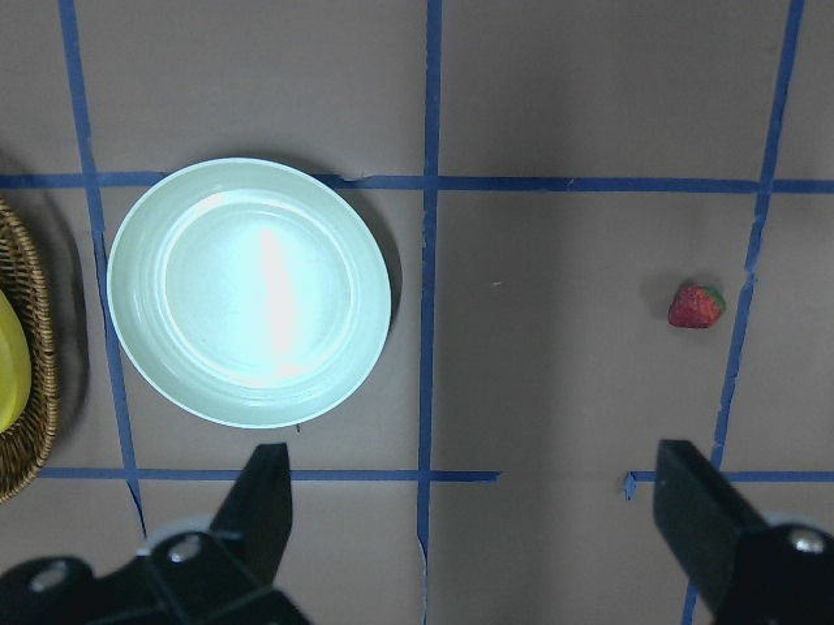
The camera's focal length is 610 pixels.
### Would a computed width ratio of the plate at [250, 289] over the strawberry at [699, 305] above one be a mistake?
No.

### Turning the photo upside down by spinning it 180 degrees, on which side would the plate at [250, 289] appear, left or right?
Right.

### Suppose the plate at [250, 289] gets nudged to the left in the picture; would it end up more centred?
No.

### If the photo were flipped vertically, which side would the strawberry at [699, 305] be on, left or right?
Right.

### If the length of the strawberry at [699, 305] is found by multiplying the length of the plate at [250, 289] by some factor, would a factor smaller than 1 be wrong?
No.

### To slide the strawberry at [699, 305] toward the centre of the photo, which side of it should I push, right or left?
Right.

